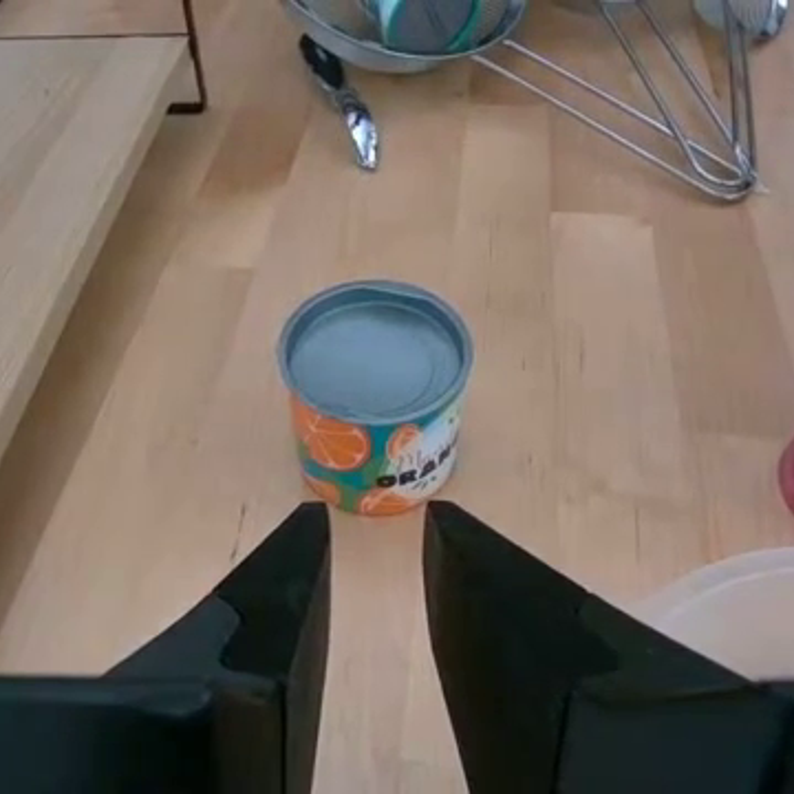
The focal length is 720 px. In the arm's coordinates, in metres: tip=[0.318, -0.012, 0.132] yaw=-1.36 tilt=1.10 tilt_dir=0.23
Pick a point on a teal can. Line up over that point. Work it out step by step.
Teal can: pixel (376, 340)
Going straight down, the gripper lands at: (362, 783)
Error right in the image ~ 0.011 m
Error up in the image ~ 0.126 m
Image right, in the arm's axes = (cos(yaw), sin(yaw)) = (cos(-1.36), sin(-1.36)) = (0.209, -0.978)
Image up, in the arm's axes = (-sin(yaw), cos(yaw)) = (0.978, 0.209)
Move = error right * image right + error up * image up = 0.011 * (0.209, -0.978) + 0.126 * (0.978, 0.209) = (0.126, 0.016) m
Goal = tip + move = (0.318, -0.012) + (0.126, 0.016) = (0.444, 0.004) m
Length of the move = sqrt(0.126**2 + 0.016**2) = 0.127 m
Already lined up (within 0.02 m)? 0.127 >= 0.02, so no
